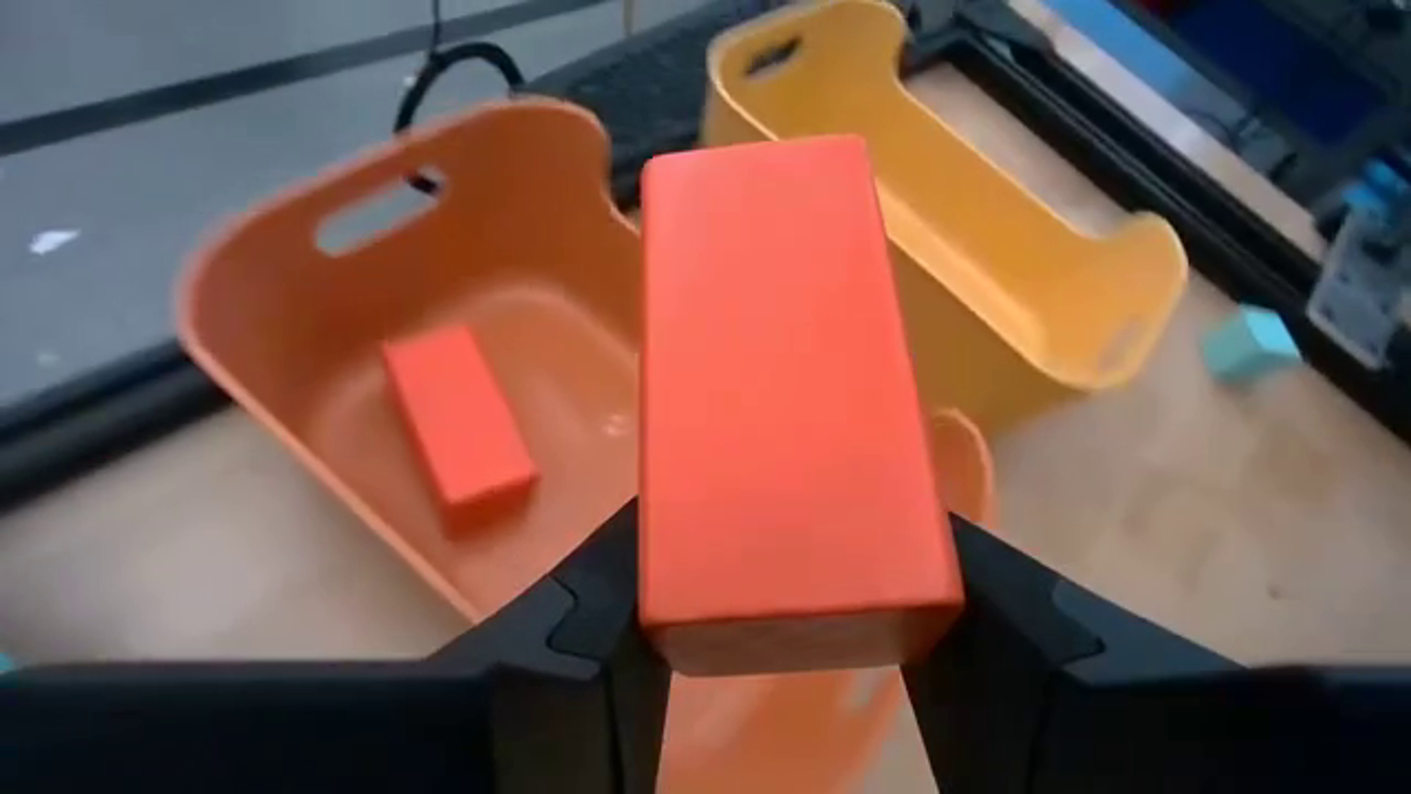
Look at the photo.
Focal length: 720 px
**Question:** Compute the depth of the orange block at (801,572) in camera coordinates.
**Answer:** 2.8 in.

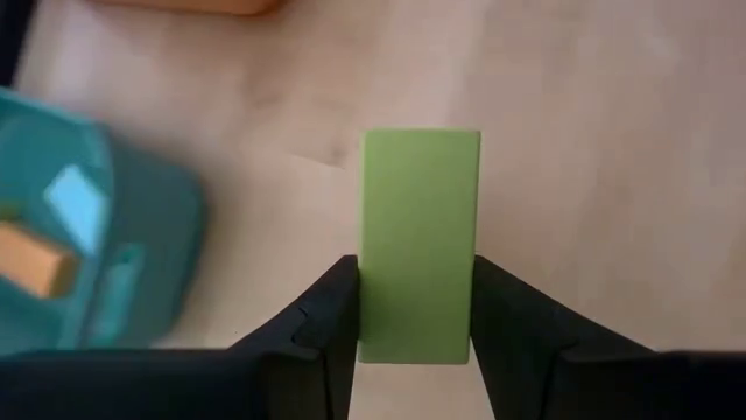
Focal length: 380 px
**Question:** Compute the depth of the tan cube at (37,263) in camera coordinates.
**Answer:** 9.2 in.

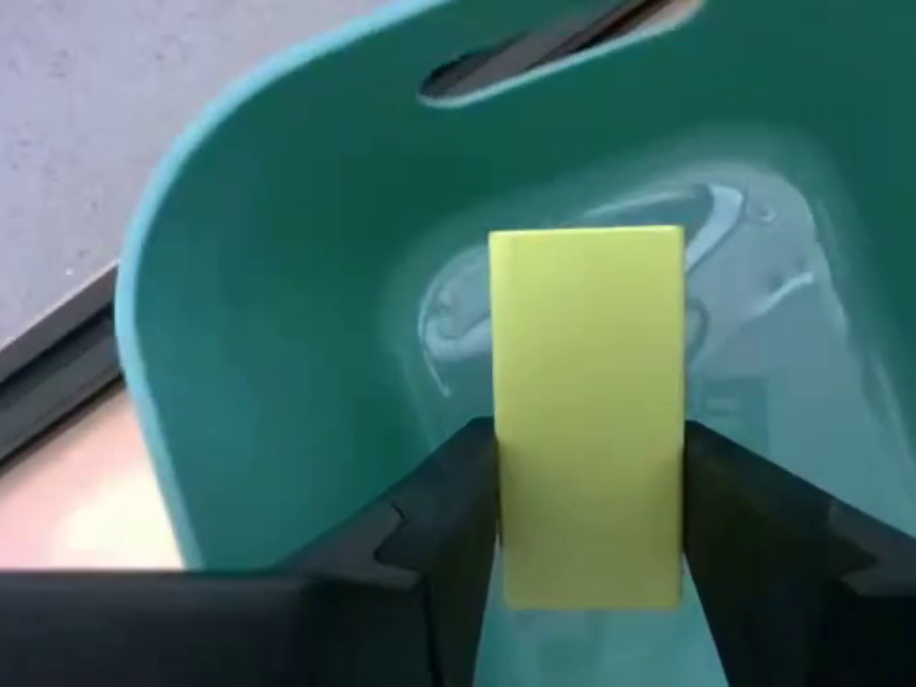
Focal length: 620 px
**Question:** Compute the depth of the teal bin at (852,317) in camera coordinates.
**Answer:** 5.7 in.

